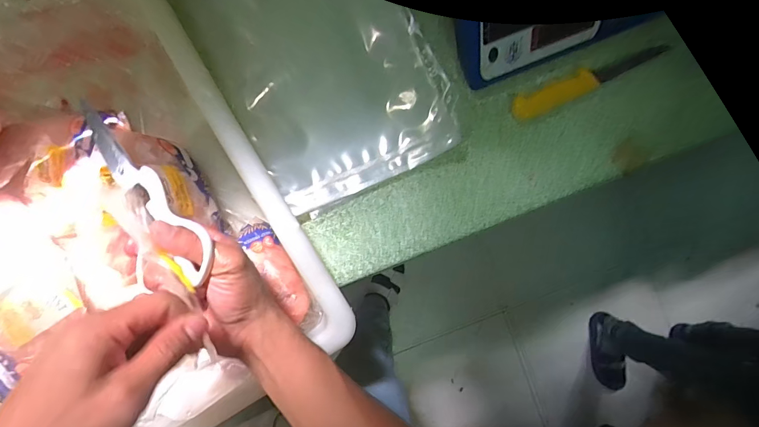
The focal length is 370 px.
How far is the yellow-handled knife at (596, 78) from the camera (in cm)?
52.3
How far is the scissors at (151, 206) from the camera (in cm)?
31.0
